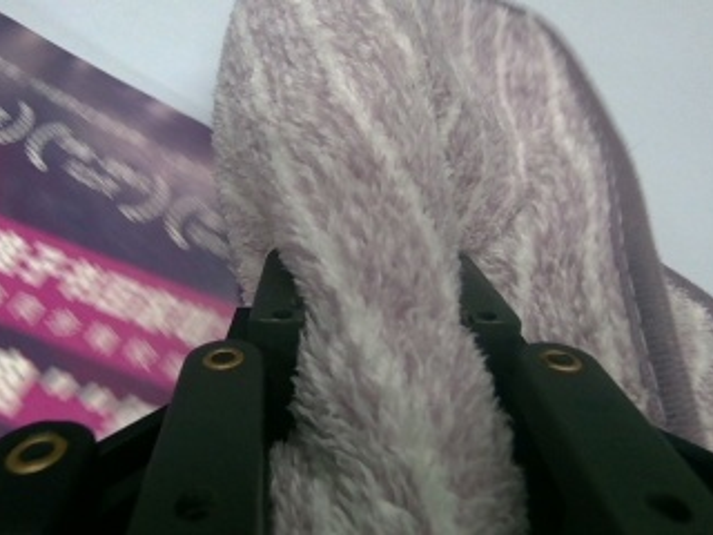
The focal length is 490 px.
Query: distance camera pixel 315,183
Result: 0.091 metres.
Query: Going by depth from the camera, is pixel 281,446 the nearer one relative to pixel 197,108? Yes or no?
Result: Yes.
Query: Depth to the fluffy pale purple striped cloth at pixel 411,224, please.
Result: 0.089 metres.
